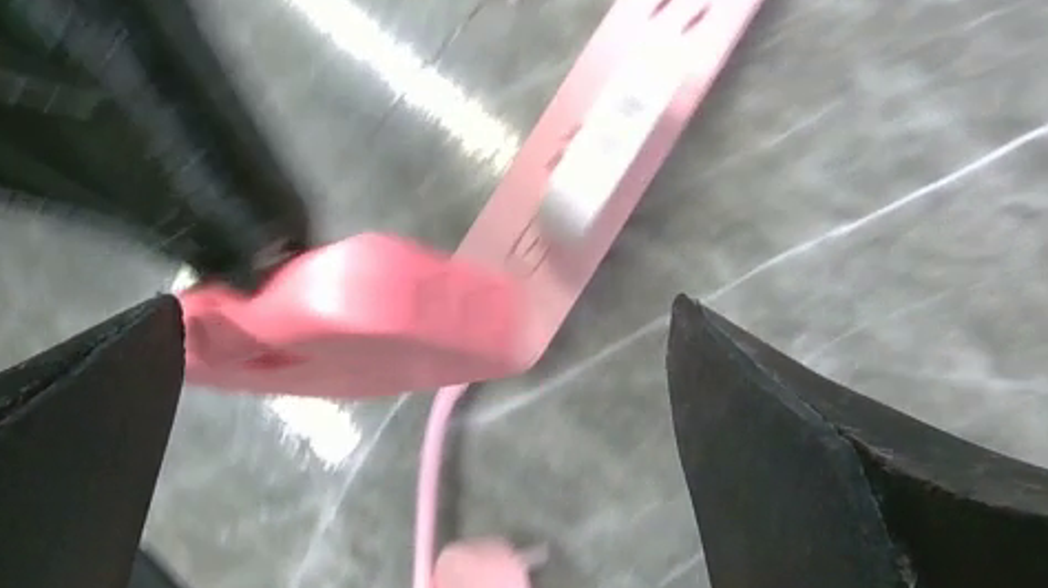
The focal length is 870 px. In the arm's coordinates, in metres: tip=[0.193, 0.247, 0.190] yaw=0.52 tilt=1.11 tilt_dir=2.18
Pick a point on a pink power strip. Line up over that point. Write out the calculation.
Pink power strip: at (372, 317)
Where the gripper would land: (418, 322)
Gap right in the image ≈ -0.006 m
Gap up in the image ≈ 0.000 m
Image right, in the arm's axes = (cos(yaw), sin(yaw)) = (cos(0.52), sin(0.52)) = (0.868, 0.497)
Image up, in the arm's axes = (-sin(yaw), cos(yaw)) = (-0.497, 0.868)
Move = gap right · image right + gap up · image up = -0.006 · (0.868, 0.497) + 0.000 · (-0.497, 0.868) = (-0.005, -0.003) m
New position = tip + move = (0.193, 0.247) + (-0.005, -0.003) = (0.188, 0.244) m
Distance to move = √((-0.005)² + (-0.003)²) = 0.006 m
Lined up before moving (within 0.02 m)? 0.006 < 0.02, so yes
